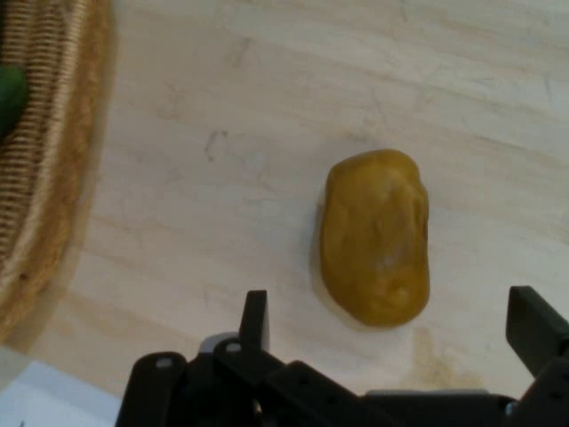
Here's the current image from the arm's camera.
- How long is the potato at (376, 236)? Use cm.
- 9.3 cm or so.
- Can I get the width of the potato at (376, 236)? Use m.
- I'd estimate 0.055 m.
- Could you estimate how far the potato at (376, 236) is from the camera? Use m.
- The potato at (376, 236) sits about 0.270 m away.
